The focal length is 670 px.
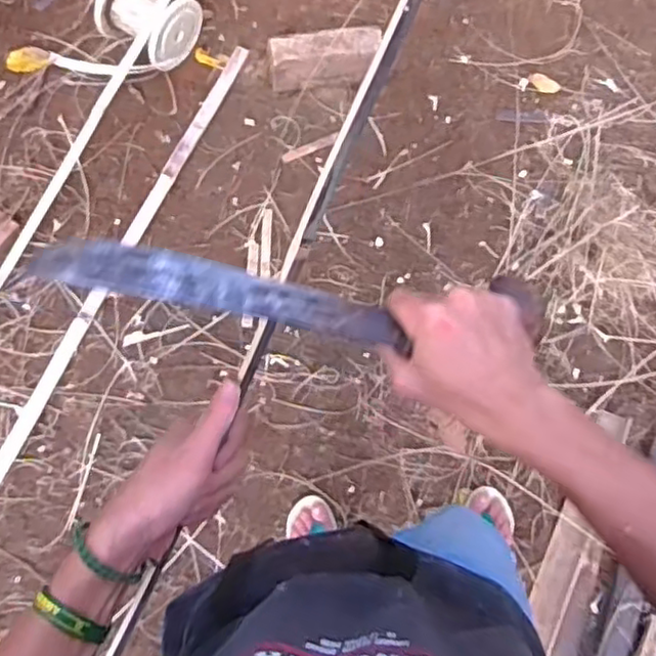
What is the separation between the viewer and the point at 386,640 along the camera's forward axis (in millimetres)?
461

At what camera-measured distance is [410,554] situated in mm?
615

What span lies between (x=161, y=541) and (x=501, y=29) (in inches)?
64.73

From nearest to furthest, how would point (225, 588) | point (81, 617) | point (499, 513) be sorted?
point (81, 617) → point (225, 588) → point (499, 513)

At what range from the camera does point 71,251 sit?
1.421 ft

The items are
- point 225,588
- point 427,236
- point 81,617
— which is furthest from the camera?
point 427,236

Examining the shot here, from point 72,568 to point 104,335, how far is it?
1122mm

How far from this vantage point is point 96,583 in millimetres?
467

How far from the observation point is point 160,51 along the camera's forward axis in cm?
155.2

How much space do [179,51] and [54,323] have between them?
2.448 ft

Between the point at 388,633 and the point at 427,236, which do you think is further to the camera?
the point at 427,236

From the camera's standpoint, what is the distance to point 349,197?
1627 mm

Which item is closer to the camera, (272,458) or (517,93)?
(272,458)

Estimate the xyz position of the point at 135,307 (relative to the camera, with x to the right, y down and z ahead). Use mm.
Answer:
(-446, -51, 1528)

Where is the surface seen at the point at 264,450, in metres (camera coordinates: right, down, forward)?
(-0.142, 0.255, 1.496)

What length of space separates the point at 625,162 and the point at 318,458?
1.01 meters

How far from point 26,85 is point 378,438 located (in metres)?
1.25

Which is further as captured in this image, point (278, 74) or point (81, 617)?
point (278, 74)

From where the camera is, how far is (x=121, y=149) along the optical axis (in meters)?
1.62

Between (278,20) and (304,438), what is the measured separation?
1.09m

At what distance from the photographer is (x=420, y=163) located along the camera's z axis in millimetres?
1643

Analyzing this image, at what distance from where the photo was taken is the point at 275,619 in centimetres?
49.1

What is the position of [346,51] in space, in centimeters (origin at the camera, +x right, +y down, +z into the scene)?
(4.5, -69.1, 160.0)
